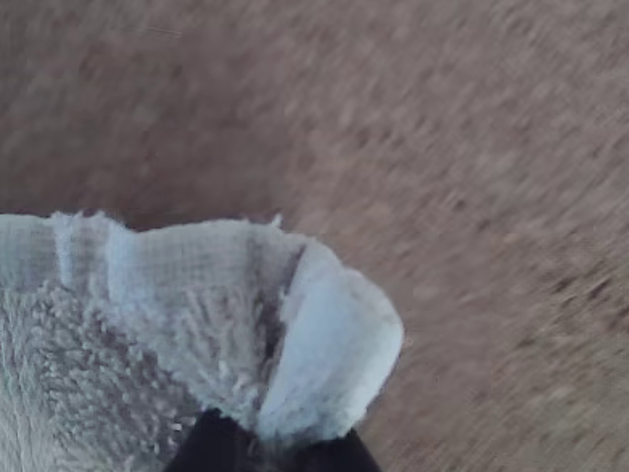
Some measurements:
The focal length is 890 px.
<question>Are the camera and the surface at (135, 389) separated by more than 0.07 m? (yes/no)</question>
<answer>Yes.</answer>
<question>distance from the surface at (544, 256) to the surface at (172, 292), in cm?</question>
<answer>4.4 cm.</answer>
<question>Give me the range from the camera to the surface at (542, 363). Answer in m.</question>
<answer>0.106 m.</answer>
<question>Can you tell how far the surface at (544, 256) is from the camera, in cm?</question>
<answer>10.4 cm.</answer>
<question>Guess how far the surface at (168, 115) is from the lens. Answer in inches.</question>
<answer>4.0 in.</answer>
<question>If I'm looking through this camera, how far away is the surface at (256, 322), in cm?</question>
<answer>9.5 cm.</answer>
